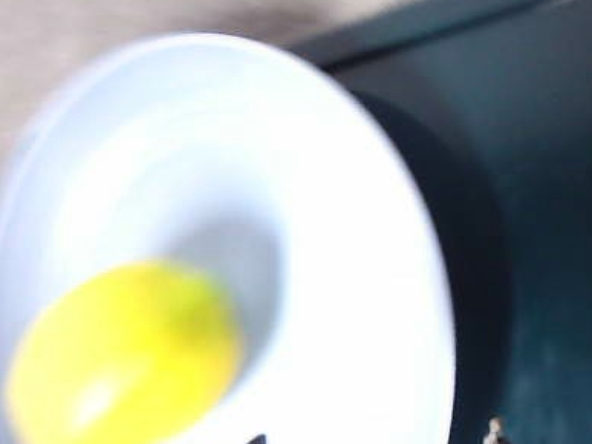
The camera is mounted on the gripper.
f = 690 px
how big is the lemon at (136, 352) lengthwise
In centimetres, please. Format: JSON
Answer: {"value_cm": 7.3}
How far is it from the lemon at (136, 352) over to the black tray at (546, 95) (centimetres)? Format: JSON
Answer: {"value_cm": 13.0}
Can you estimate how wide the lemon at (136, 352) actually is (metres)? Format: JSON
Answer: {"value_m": 0.051}
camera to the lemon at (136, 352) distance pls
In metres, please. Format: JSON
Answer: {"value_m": 0.190}
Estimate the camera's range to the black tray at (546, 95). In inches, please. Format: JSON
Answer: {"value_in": 7.2}
